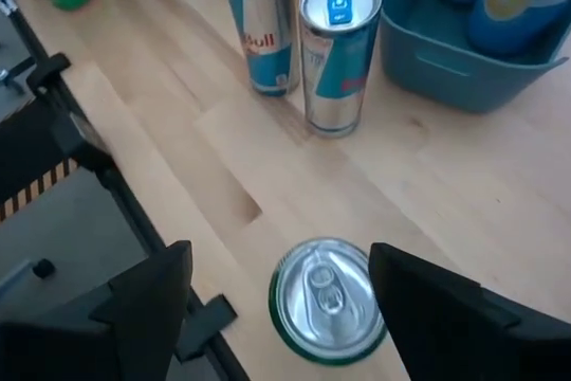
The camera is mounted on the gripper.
(1) What three-part shift, in the hand's frame, reaches the blue can at [338, 21]? Answer in a sentence.
Solution: In gripper coordinates, the offset from the fingertips to the blue can at [338, 21] is 4.7 centimetres right, 8.1 centimetres up and 14.6 centimetres forward.
